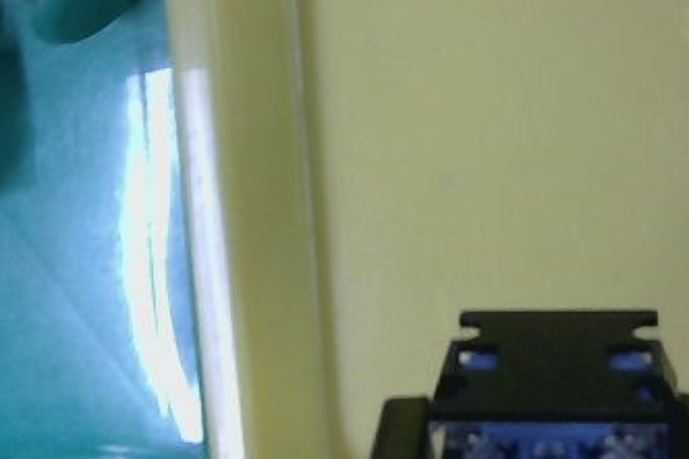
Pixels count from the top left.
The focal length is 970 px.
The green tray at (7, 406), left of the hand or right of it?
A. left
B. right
A. left
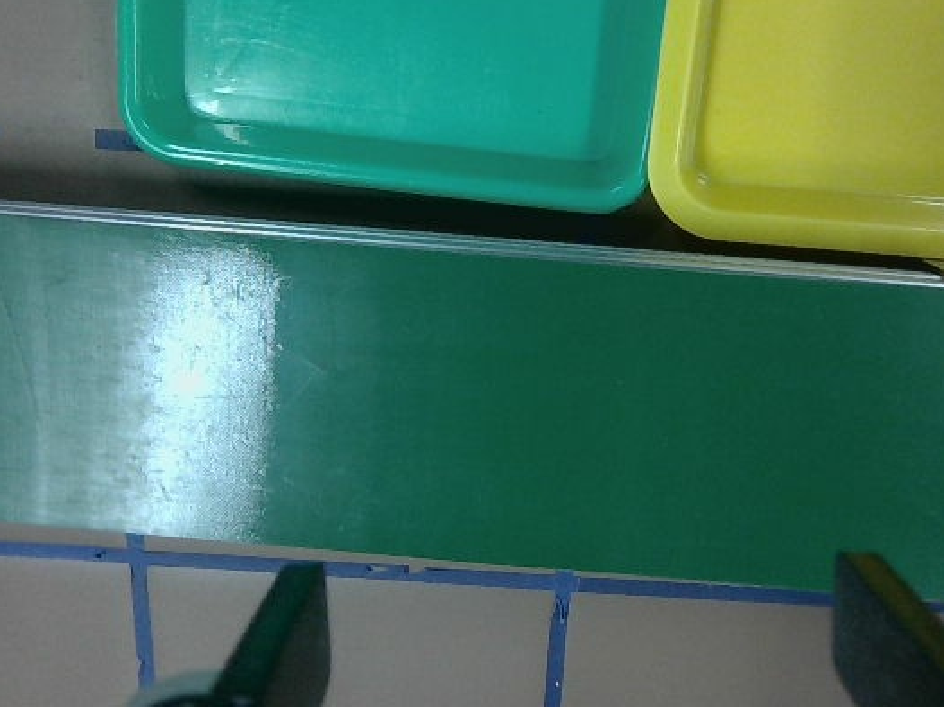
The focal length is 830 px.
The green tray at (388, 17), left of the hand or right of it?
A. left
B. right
A. left
